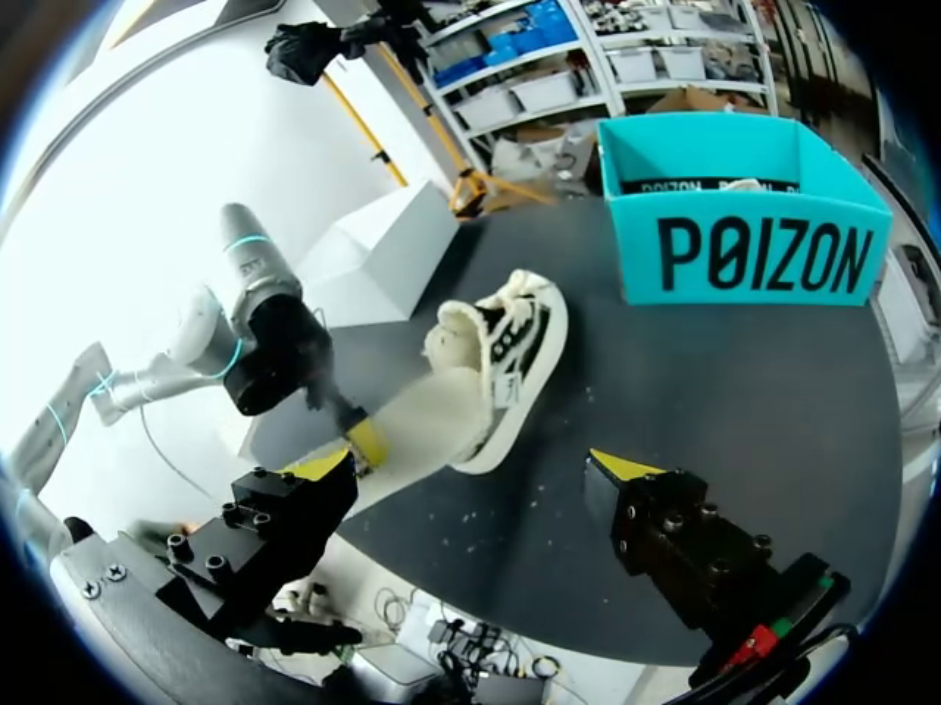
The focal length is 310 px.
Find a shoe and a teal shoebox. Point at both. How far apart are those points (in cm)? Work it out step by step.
Shoe: at (507, 337), depth ~ 31.3 cm
Teal shoebox: at (655, 160), depth ~ 39.3 cm
Offset across the image ~ 41.6 cm
Depth offset = 39.3 - 31.3 = 8.0 cm
Straight-line distance = sqrt(offset across the image**2 + depth offset**2) = sqrt(41.6**2 + 8.0**2) = 42.4 cm
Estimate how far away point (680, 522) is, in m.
0.056
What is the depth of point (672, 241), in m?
0.256
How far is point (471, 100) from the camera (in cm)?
176.3
